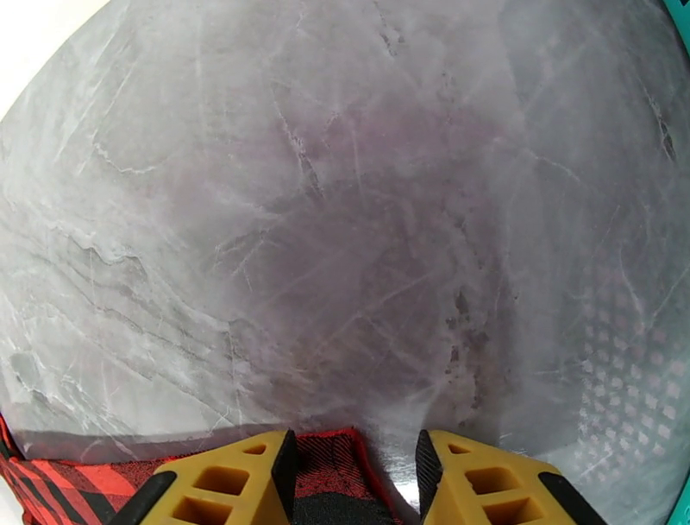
[request] Depth estimate for the surface at (649, 382), please.
[reply] Estimated at 7.7 cm.
[request] Give me the depth of the surface at (310, 77).
[reply] About 8.5 cm from the camera.
[request] Where along the depth axis is the surface at (617, 361), counting from the camera?
[reply] Maybe 7.9 cm.
[request] Depth to the surface at (582, 248), please.
[reply] I'd estimate 7.8 cm.
[request] What depth does the camera see the surface at (490, 129) at?
[reply] That's 7.9 cm.
[request] Roughly how far is the surface at (617, 361) from the surface at (582, 248) in the actual scene?
[reply] Around 3.5 cm, point to point.
[request] Give an estimate of the distance between the surface at (310, 77) and the surface at (525, 117).
[reply] About 5.6 cm.
[request] What is the true 3D distance from the surface at (490, 129) to the surface at (542, 110)?
[reply] My estimate is 1.6 cm.
